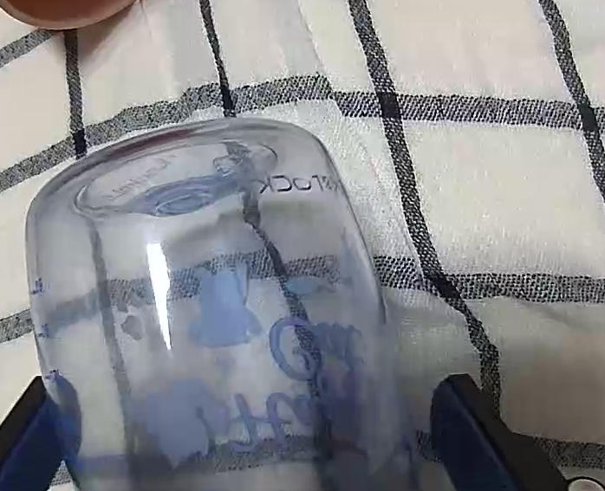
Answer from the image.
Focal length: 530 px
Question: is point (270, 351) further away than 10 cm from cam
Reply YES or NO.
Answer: NO

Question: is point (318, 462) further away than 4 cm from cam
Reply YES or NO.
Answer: YES

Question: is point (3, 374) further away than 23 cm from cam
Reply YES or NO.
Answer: NO

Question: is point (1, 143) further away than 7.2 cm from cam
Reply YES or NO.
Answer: YES

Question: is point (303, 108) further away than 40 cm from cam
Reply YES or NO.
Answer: NO

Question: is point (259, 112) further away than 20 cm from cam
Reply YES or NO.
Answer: NO

